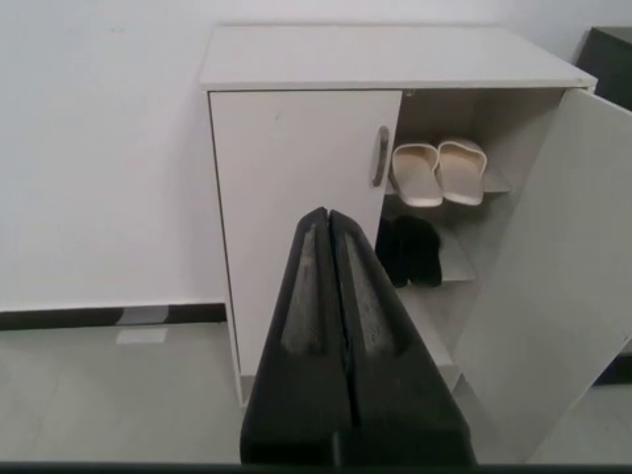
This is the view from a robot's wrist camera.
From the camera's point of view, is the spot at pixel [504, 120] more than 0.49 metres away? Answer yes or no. yes
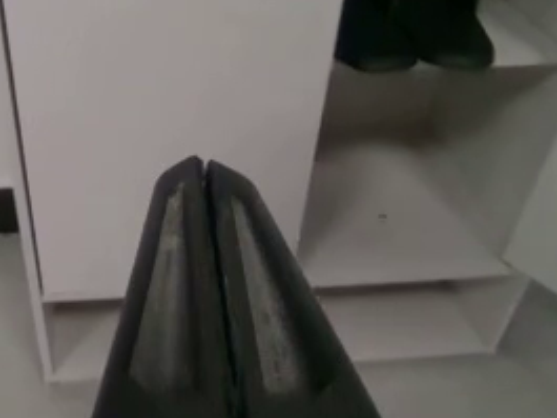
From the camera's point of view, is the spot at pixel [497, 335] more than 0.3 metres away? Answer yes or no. yes
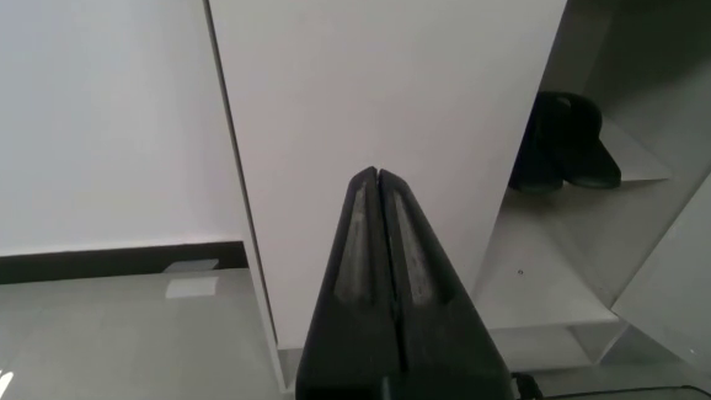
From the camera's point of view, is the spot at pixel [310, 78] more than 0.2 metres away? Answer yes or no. yes
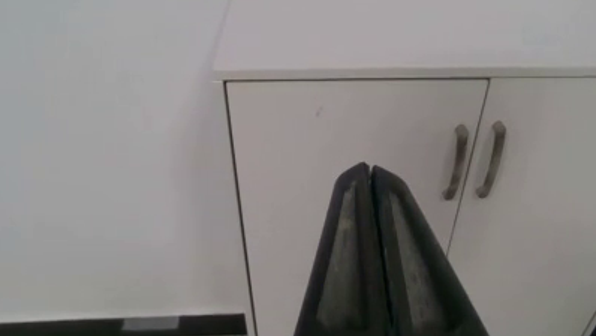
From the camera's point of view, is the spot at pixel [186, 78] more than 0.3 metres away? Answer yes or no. yes
